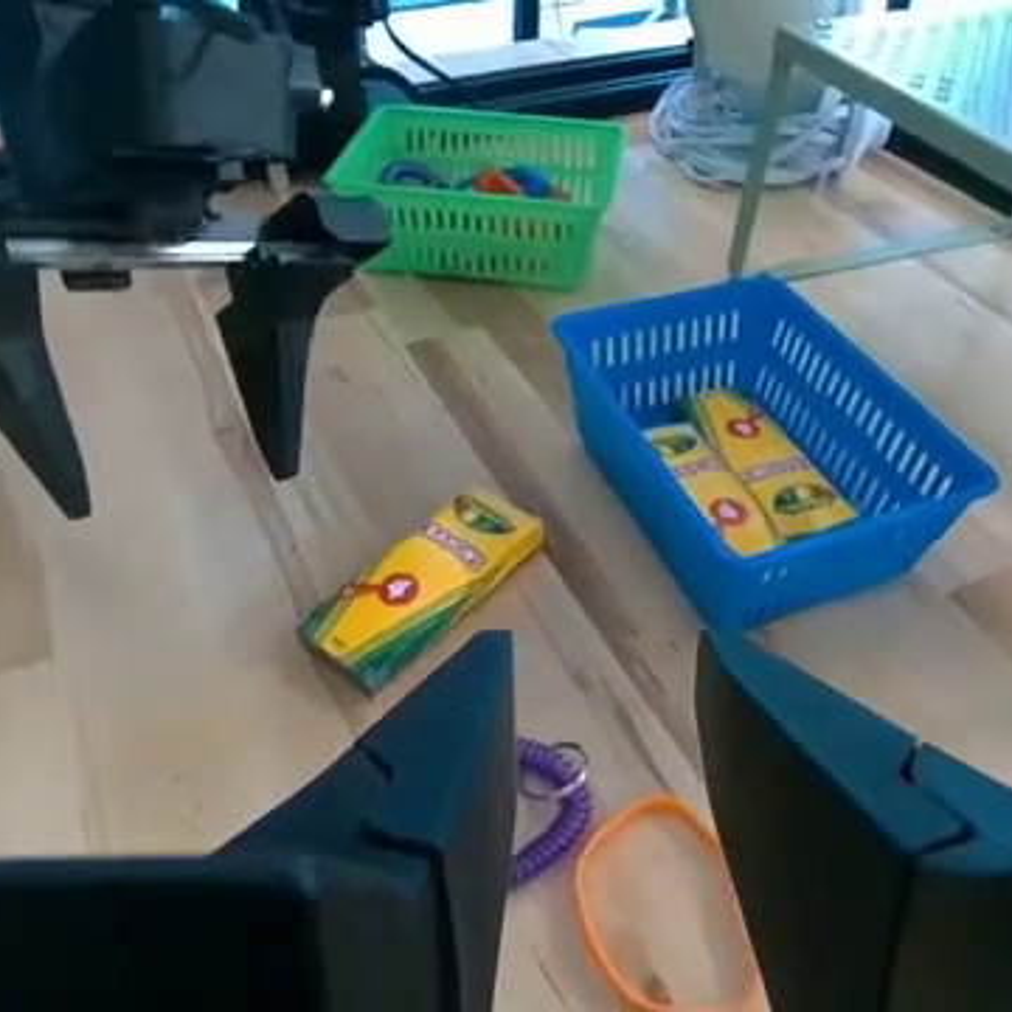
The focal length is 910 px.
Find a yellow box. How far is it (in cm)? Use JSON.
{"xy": [414, 594], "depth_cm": 33.2}
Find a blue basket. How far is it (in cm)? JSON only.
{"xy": [732, 335], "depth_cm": 42.2}
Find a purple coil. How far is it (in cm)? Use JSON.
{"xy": [546, 760], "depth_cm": 29.0}
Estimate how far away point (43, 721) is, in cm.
30.5
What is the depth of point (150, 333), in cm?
47.3
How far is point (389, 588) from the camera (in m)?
0.332
